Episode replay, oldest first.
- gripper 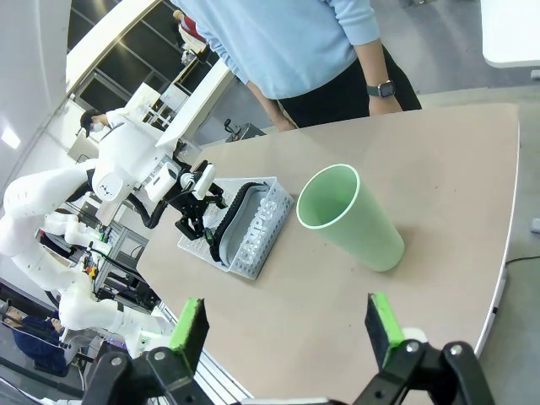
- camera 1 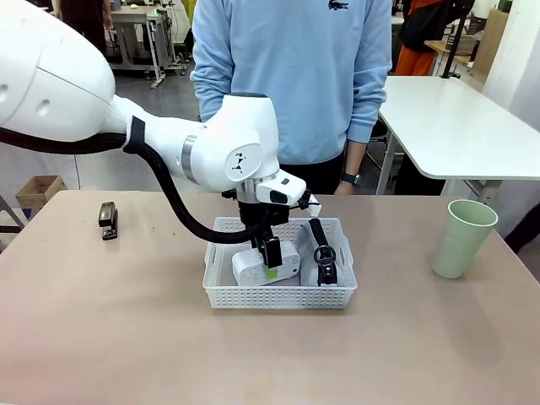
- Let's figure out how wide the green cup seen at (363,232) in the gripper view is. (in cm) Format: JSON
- {"estimate_cm": 7}
